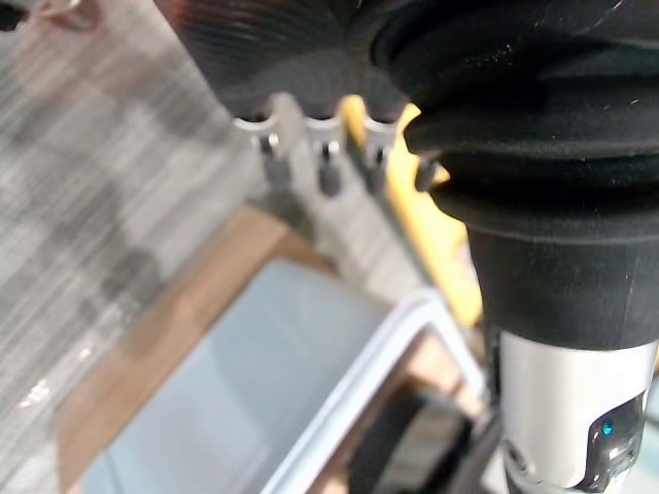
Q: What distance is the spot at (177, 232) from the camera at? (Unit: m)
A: 0.601 m.
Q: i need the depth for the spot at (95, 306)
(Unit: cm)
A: 55.2 cm.
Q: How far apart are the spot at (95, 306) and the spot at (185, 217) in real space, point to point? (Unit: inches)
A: 8.6 in.
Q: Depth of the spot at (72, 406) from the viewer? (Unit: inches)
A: 21.4 in.
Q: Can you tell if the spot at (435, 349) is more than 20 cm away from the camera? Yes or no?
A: Yes.
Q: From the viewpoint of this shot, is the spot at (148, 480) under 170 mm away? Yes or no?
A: No.
